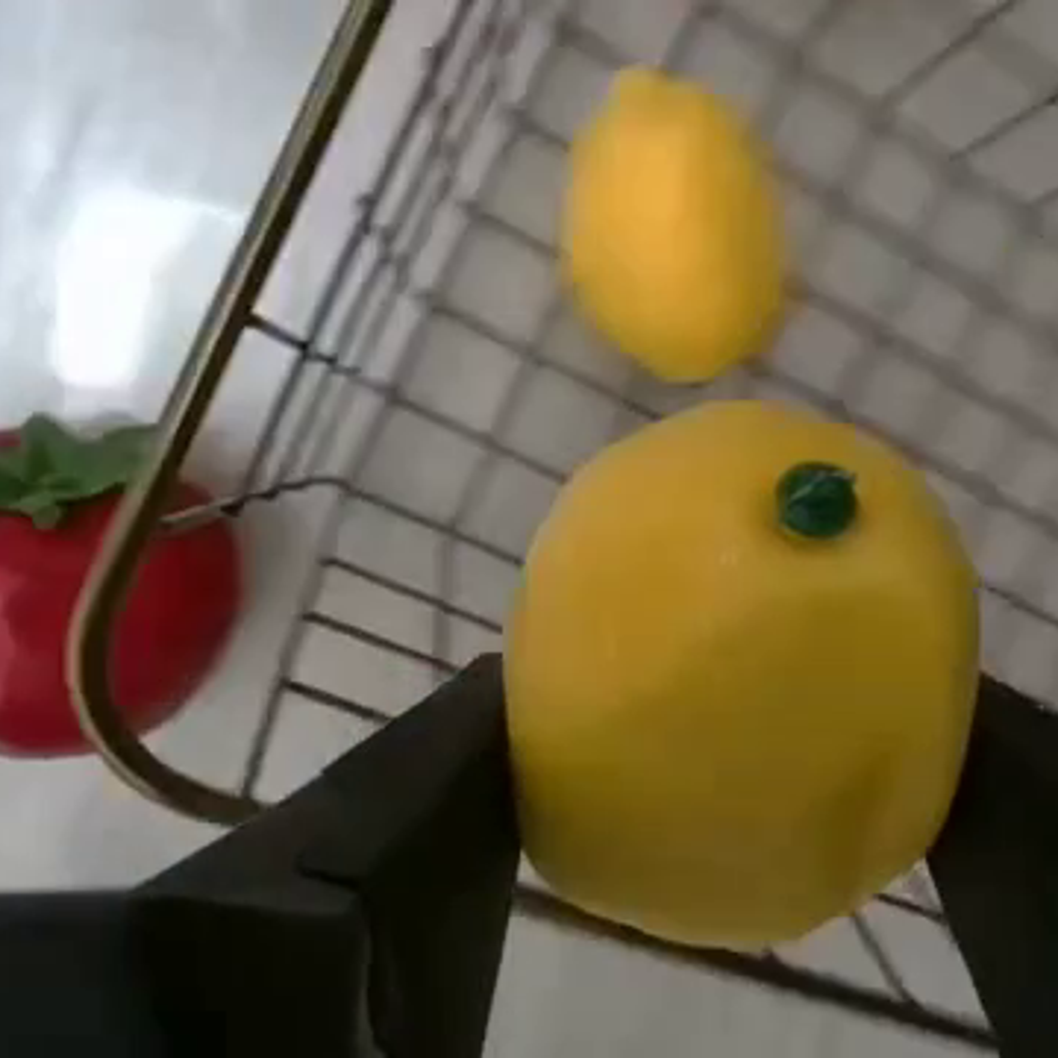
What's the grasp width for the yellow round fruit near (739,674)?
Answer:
0.041 meters
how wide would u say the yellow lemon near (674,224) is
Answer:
0.049 meters
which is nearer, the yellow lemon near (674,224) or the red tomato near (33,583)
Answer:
The red tomato
